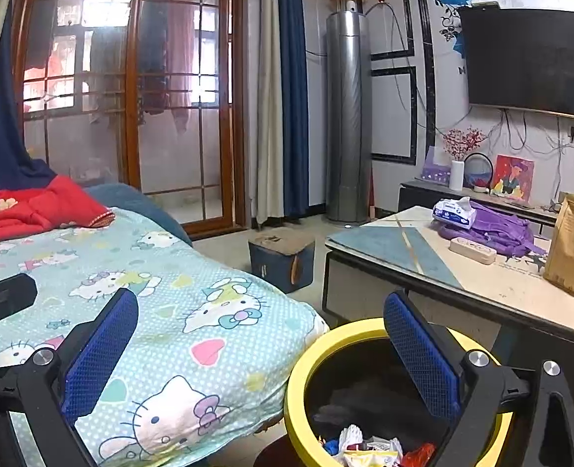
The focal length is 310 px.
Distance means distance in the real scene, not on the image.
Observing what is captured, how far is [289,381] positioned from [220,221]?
85.52 inches

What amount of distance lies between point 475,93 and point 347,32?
1.124 meters

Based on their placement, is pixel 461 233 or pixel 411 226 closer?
pixel 461 233

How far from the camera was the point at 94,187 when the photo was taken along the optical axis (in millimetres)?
1433

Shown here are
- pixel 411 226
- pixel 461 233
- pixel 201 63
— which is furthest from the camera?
pixel 201 63

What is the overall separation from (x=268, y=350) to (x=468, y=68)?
2271 millimetres

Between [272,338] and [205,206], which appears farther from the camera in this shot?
[205,206]

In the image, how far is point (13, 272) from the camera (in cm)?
35.4

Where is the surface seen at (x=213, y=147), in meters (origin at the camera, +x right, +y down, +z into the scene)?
(-0.563, -0.654, 2.216)

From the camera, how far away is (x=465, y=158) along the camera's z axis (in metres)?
1.847

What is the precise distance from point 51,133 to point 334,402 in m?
2.020

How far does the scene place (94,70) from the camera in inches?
57.50

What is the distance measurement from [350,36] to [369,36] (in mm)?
343

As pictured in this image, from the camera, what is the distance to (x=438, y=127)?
6.664 feet

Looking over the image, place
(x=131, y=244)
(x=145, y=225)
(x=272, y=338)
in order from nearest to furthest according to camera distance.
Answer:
1. (x=272, y=338)
2. (x=131, y=244)
3. (x=145, y=225)

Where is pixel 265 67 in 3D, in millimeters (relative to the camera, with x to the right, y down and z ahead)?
(-134, -1187, 1952)

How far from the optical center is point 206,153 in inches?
86.28

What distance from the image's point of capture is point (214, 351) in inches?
10.34

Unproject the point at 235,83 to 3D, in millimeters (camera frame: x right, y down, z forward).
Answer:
(-386, -1149, 2119)

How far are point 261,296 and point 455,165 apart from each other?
1885 mm

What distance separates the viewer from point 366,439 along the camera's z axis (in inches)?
17.57

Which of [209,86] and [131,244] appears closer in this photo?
[131,244]

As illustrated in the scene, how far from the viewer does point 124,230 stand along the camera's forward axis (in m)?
0.591
